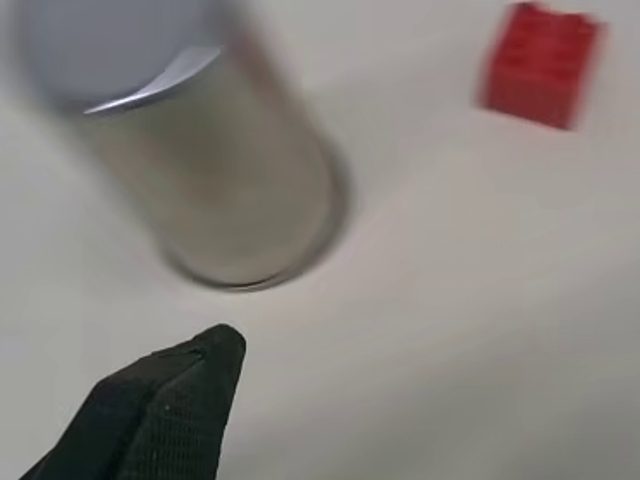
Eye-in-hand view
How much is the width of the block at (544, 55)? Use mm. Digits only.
31
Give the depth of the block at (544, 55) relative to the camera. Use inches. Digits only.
8.4
